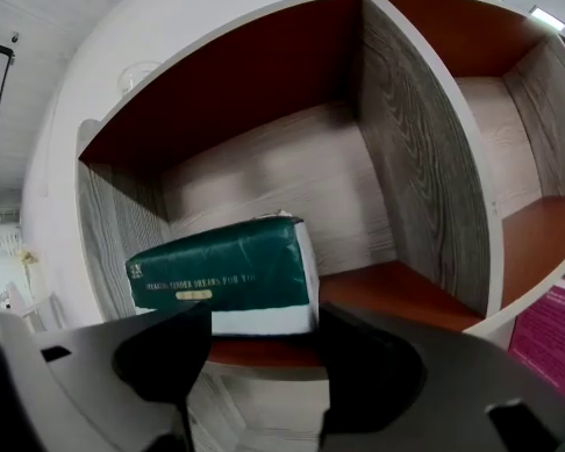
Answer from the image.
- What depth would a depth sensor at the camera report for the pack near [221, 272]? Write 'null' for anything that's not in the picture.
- 3.9 inches.
